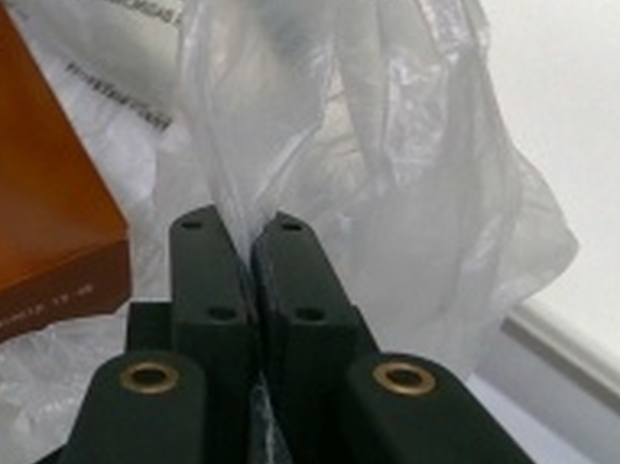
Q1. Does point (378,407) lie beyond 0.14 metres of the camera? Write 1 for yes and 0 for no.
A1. 0

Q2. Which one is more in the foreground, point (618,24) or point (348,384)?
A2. point (348,384)

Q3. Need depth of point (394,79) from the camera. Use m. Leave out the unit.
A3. 0.115

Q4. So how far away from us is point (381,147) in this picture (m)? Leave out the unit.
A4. 0.115

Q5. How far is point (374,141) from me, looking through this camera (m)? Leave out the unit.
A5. 0.115

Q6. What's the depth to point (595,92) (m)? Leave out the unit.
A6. 0.290

